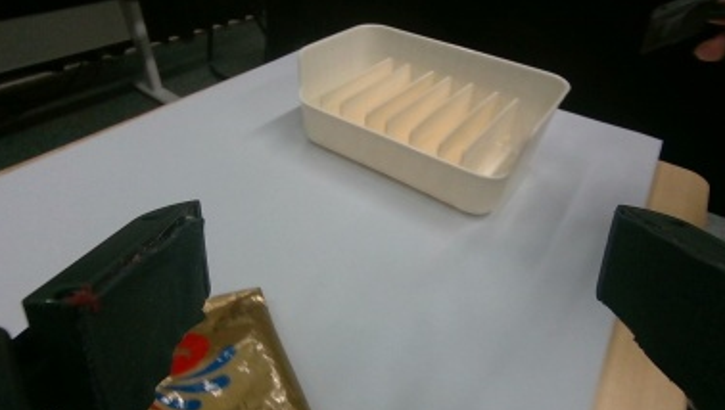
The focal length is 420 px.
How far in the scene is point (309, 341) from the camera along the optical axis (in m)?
0.270

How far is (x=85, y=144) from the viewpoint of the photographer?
1.395 ft

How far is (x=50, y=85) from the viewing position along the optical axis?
1835 millimetres

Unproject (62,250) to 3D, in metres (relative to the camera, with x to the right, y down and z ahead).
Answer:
(-0.230, 0.034, 0.317)

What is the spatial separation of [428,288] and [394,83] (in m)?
0.235

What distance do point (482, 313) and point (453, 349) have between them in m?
0.038

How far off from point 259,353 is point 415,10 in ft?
3.289

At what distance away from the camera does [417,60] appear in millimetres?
458

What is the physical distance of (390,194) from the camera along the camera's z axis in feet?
1.274

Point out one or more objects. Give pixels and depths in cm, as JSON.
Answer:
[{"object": "packet", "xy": [221, 378], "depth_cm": 22.2}]

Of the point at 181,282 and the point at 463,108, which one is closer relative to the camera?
the point at 181,282

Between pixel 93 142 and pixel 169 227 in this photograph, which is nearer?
pixel 169 227

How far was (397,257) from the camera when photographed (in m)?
0.330

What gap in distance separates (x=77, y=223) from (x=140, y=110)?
1.592 m

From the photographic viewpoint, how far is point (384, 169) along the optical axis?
0.397m

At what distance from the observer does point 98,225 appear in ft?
1.113

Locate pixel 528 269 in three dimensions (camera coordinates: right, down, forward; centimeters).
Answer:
(13.1, 5.1, 32.7)

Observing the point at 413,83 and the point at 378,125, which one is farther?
the point at 413,83
